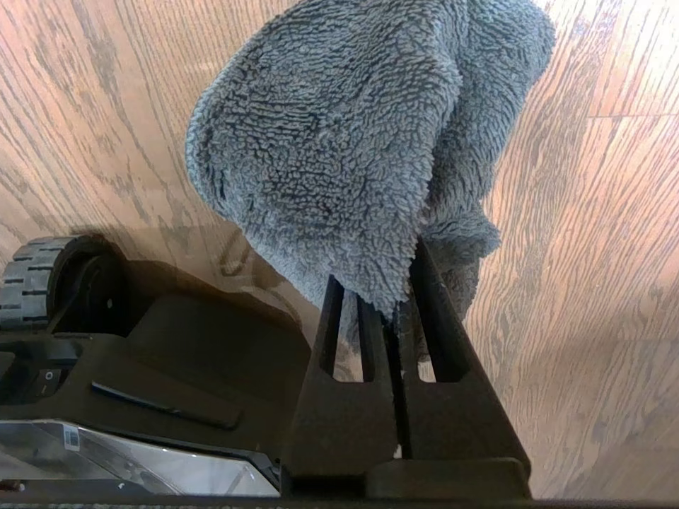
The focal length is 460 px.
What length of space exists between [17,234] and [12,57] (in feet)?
0.704

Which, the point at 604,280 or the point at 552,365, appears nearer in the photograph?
the point at 604,280

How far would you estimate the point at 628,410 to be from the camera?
26.77 inches

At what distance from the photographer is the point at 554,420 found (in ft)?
2.310

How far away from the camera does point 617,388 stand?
2.119 feet

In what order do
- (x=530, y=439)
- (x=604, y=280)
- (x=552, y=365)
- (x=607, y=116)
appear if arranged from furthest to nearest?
(x=530, y=439), (x=552, y=365), (x=604, y=280), (x=607, y=116)

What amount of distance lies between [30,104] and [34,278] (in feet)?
0.536

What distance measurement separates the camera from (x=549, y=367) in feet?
2.025

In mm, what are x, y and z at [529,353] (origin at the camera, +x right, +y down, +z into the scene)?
(254, 133, 600)

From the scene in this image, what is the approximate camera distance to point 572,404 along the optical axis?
2.214 ft

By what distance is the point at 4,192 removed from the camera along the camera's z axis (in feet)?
1.599

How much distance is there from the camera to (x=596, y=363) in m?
0.612

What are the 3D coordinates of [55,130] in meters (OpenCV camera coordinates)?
(-0.276, -0.121, 0.440)

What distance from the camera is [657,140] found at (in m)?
0.409

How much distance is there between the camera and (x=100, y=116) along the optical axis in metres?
0.428

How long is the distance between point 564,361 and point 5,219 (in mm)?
713

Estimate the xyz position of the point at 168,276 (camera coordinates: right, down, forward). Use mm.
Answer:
(-207, 26, 552)

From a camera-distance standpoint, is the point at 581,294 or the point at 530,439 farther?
the point at 530,439

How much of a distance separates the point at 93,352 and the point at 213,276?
0.200 meters

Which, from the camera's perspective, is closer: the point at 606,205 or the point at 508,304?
the point at 606,205

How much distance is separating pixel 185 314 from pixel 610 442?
2.320 feet

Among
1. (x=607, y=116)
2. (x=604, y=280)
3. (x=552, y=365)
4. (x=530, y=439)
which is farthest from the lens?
(x=530, y=439)

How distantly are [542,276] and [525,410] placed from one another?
11.08 inches
